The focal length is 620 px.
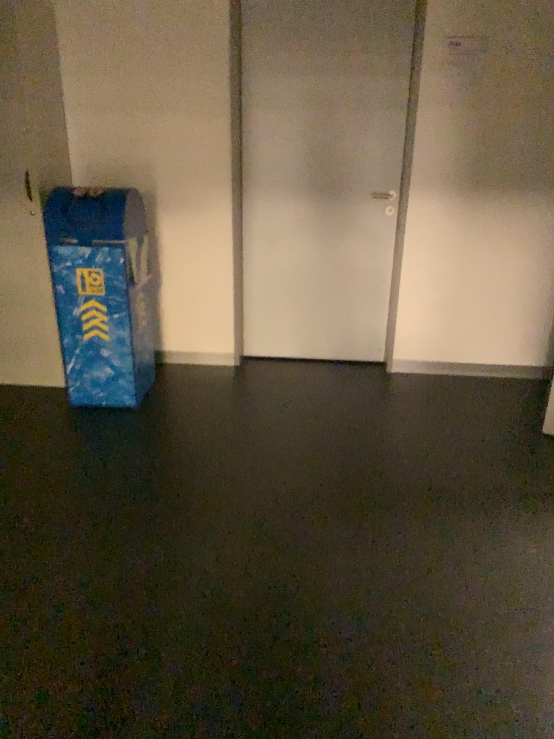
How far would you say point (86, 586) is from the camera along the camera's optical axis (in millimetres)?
2020

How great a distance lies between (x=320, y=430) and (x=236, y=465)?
1.68 feet

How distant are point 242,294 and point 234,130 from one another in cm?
95

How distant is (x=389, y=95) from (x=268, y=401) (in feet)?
5.74

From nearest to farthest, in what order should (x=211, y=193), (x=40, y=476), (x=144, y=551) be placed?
1. (x=144, y=551)
2. (x=40, y=476)
3. (x=211, y=193)

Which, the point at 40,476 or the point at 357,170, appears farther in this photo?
the point at 357,170

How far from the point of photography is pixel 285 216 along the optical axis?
11.7 ft

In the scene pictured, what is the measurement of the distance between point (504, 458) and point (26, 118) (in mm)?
2810

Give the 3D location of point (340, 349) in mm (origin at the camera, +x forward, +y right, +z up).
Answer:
(3869, 405, 76)

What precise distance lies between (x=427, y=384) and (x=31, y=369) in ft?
7.34

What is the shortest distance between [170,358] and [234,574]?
199cm

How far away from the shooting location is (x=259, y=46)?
3242 mm

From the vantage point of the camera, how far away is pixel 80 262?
2969 mm

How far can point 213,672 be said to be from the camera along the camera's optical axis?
1707 millimetres

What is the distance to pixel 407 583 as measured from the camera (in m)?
2.06

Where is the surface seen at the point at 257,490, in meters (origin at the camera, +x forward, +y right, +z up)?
(2.56, -0.08, -0.54)

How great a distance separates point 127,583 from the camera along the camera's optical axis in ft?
6.67

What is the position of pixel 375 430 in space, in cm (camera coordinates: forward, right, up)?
(305, 49, -34)

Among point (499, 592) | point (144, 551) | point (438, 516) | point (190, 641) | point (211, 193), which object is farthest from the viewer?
point (211, 193)

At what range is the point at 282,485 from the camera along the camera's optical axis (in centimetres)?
260

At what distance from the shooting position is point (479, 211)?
3.35 m

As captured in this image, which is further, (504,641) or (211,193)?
(211,193)

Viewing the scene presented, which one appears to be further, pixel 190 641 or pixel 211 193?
pixel 211 193
